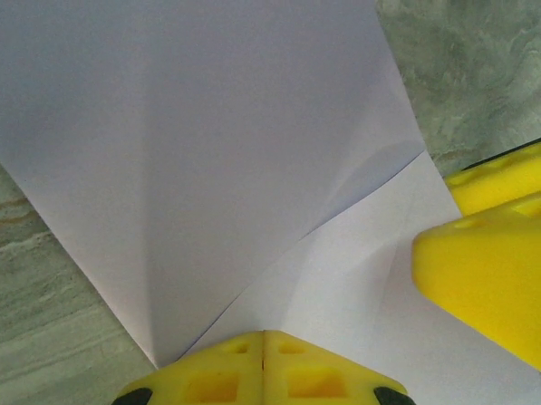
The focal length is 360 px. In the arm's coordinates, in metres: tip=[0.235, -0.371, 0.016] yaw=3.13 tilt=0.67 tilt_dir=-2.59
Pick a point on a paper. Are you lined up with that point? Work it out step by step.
Paper: at (340, 292)
Going straight down, the gripper lands at: (258, 350)
Gap right in the picture: about 0.029 m
Gap up in the picture: about 0.011 m
Picture right, in the arm's axes = (cos(yaw), sin(yaw)) = (cos(3.13), sin(3.13)) = (-1.000, 0.012)
Picture up, in the arm's axes = (-sin(yaw), cos(yaw)) = (-0.012, -1.000)
Move = gap right * picture right + gap up * picture up = 0.029 * (-1.000, 0.012) + 0.011 * (-0.012, -1.000) = (-0.029, -0.011) m
Target = tip + move = (0.235, -0.371) + (-0.029, -0.011) = (0.206, -0.382) m
Distance to move = sqrt((-0.029)^2 + (-0.011)^2) = 0.031 m
Lined up (within 0.02 m)? 0.031 >= 0.02, so no
